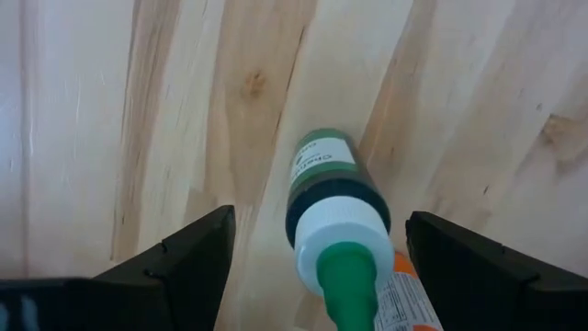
> How much more must the gripper move forward for its fingers to be level with the orange bottle at [396, 299]?
2.1 cm.
> Tell me whether the orange bottle at [396, 299] sits left of the fingers.
Nope.
> In the image from the wrist camera, what shift lines the gripper up on the green food coloring bottle at [323, 188]?
Left by 0.2 cm, up by 1.8 cm.
